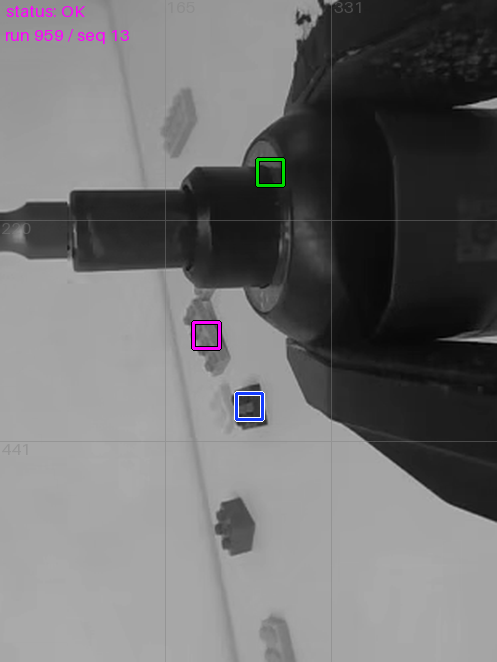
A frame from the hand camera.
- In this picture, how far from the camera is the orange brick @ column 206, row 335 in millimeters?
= 536
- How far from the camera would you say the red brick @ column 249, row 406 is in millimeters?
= 474
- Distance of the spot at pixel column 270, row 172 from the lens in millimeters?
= 83
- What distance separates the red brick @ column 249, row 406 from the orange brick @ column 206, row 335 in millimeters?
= 88
